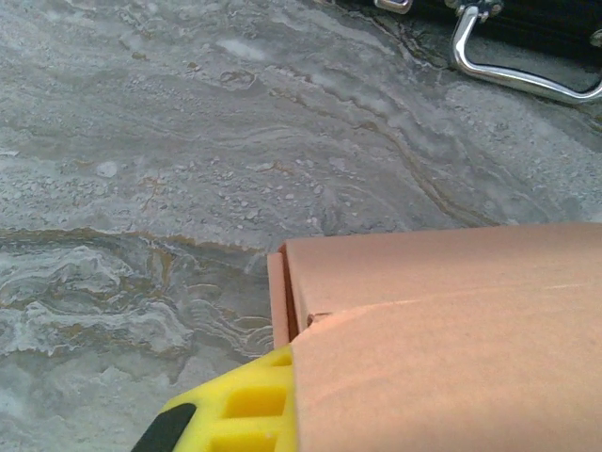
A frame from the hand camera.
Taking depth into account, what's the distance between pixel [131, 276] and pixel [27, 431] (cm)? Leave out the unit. 7.2
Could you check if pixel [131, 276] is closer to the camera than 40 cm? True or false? True.
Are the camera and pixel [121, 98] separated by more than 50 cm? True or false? False.
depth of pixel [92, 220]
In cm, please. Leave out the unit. 18.6
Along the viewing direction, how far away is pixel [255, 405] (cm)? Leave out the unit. 7.3
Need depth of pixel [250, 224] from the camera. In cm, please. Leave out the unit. 19.2
